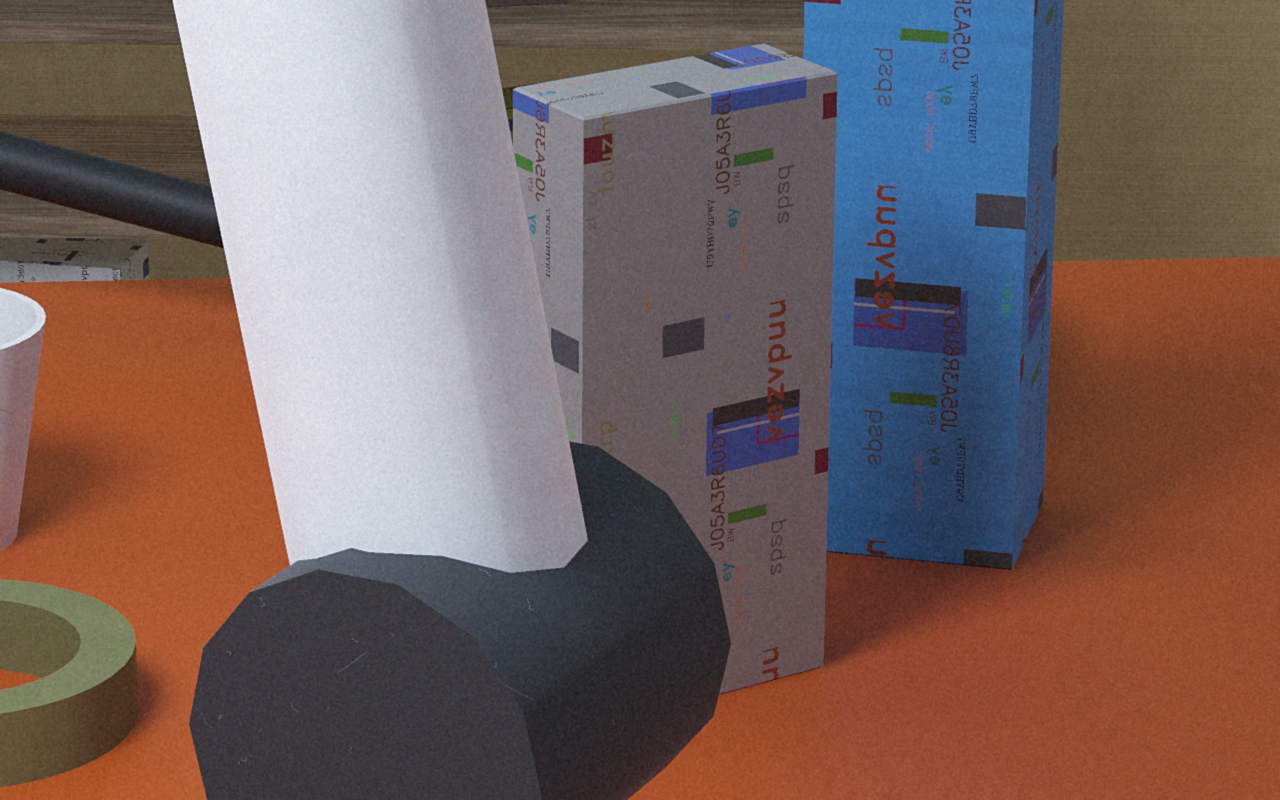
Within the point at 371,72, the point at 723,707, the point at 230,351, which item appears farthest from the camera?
the point at 230,351

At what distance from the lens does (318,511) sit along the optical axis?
1.03 metres

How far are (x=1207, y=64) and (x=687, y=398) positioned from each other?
277.9cm

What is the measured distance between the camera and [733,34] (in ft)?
10.22

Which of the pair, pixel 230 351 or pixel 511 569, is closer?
pixel 511 569

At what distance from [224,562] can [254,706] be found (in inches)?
21.00

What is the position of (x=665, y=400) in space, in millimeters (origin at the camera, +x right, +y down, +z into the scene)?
(8, 0, 1413)

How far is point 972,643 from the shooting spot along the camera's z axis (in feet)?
4.92

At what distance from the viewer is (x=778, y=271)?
1.42 meters

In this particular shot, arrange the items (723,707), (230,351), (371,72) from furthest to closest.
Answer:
(230,351) → (723,707) → (371,72)

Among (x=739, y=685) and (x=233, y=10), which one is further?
(x=739, y=685)

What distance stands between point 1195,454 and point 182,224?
394 millimetres

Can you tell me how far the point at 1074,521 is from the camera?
160.4 centimetres

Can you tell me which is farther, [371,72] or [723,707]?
[723,707]

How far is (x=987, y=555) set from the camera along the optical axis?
5.119 ft

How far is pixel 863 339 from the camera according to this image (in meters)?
1.54

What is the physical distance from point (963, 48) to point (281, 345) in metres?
0.53

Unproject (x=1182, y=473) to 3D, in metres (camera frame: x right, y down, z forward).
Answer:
(0.192, 0.026, 1.648)

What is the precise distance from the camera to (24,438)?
156.1 centimetres

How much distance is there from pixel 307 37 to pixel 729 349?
1.462ft

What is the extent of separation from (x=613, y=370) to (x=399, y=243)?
398mm

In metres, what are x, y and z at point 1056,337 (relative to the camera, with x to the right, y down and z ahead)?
(0.160, -0.024, 1.785)

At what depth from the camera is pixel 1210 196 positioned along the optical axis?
13.710 ft
